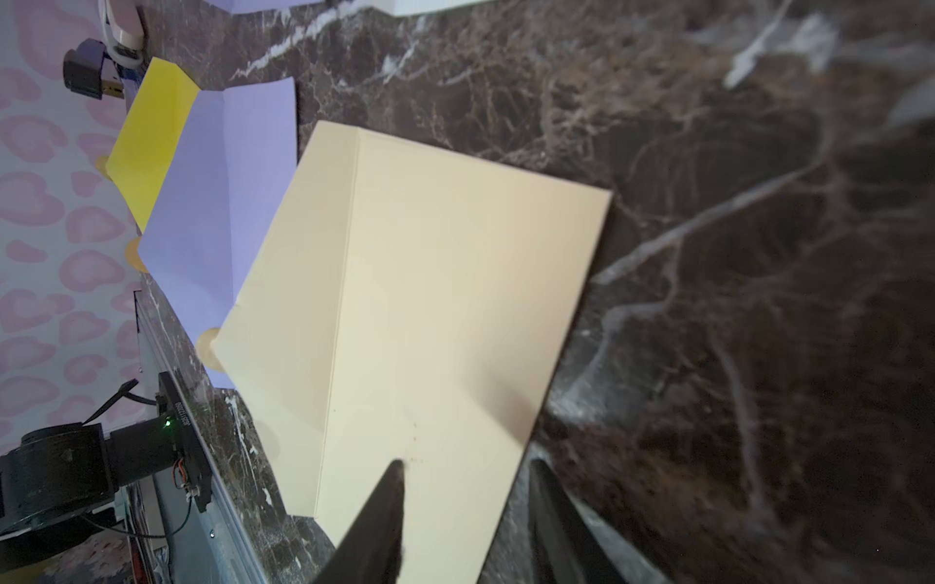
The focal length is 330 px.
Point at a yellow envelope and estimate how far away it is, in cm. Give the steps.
Position in the image: (147, 140)
Edge pixels: (124, 198), (176, 65)
Apparent span = √((176 − 124)² + (198 − 65)²) = 143 px
Actual span ≈ 13.8 cm
Distance = focal length × actual span / apparent span = 330 × 13.8 / 143 = 31.8 cm
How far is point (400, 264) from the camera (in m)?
0.131
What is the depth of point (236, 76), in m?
0.215
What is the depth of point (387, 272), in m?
0.136
